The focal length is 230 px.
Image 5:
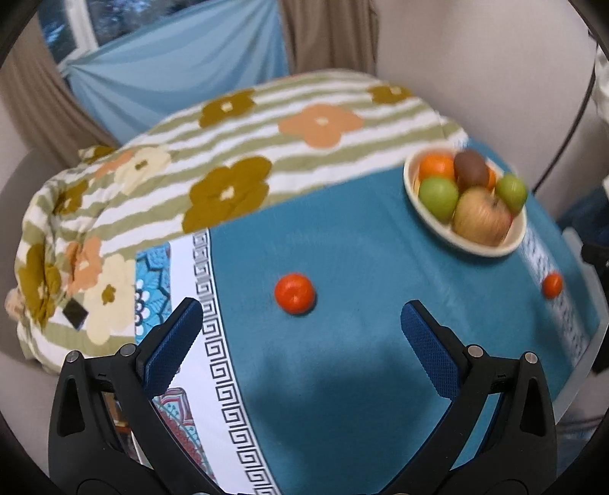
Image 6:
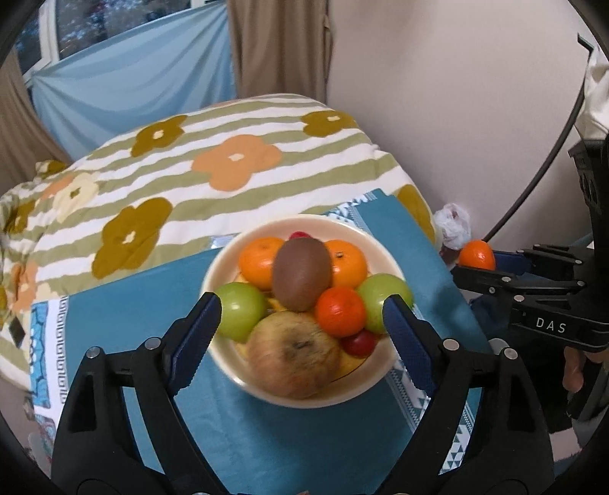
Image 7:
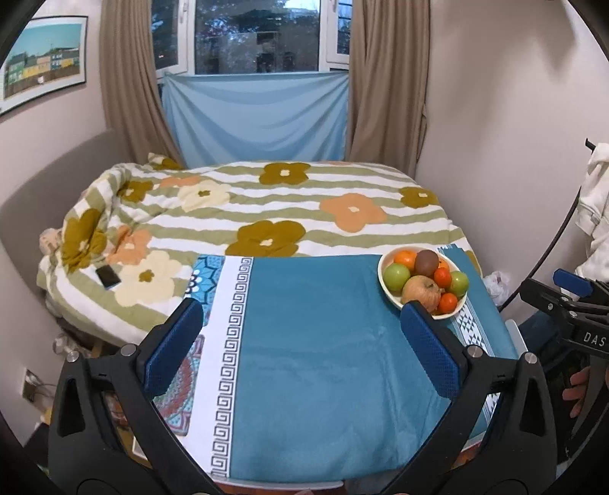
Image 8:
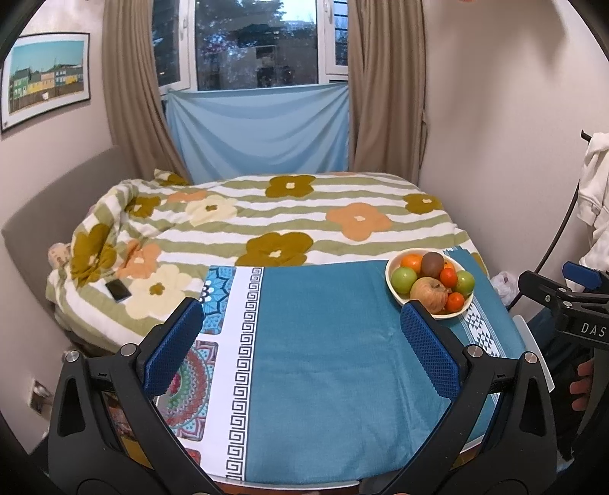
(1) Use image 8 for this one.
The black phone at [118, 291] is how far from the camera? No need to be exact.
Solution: 647 millimetres
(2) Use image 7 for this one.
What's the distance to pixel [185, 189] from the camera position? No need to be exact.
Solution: 1062 millimetres
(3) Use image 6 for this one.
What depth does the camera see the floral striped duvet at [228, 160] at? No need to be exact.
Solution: 687 millimetres
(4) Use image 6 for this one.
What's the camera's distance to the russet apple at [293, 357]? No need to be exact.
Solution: 141 millimetres
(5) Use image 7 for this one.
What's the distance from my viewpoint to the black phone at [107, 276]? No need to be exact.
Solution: 628 millimetres
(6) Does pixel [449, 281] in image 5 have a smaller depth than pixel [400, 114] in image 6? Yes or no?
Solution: yes
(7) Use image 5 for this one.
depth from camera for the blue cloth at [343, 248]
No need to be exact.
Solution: 264 millimetres
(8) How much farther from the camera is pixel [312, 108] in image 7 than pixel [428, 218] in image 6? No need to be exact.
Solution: 879 millimetres
